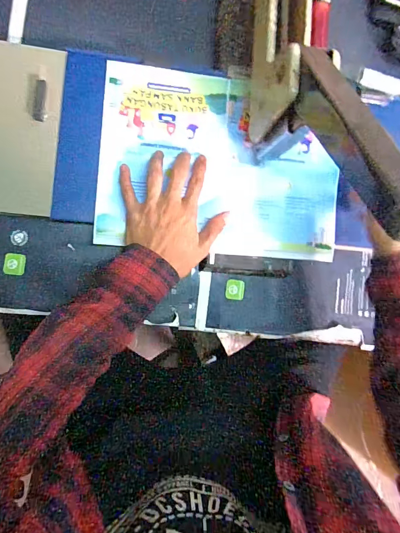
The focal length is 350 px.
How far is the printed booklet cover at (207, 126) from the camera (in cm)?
43.7
